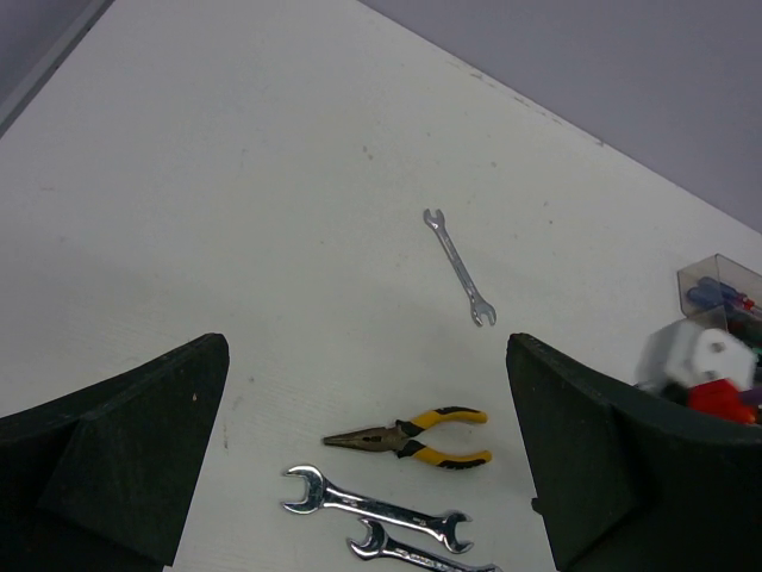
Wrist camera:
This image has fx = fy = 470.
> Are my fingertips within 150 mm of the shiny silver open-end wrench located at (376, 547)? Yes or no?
No
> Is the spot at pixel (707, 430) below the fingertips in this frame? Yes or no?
Yes
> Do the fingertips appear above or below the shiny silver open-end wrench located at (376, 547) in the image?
Above
